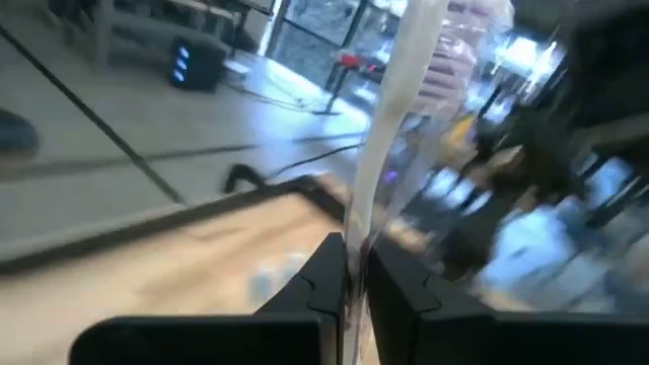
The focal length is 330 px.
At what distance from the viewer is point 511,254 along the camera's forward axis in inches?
119.56

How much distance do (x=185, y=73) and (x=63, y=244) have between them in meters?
3.348

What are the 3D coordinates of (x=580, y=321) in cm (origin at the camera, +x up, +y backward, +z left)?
(-1.5, -3.5, -2.7)

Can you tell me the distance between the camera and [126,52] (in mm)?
3198

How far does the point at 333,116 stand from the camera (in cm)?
473.2

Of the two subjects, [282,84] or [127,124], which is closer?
[127,124]

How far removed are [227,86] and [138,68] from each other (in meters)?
0.984

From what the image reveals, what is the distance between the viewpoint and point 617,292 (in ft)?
7.055

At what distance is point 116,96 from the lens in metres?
2.639

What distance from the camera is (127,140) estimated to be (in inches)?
85.60

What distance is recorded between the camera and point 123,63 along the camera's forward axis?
3.221 m

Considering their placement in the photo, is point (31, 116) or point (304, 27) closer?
point (31, 116)

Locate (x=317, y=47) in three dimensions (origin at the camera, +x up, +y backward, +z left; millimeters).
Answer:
(1961, -4637, 122)

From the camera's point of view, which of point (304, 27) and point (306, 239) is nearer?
point (306, 239)

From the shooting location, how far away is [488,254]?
0.563 metres

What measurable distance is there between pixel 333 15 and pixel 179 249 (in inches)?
183.75

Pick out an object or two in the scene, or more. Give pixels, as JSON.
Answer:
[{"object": "wrapped toothbrush", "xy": [390, 122]}]

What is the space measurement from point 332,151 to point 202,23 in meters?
1.887
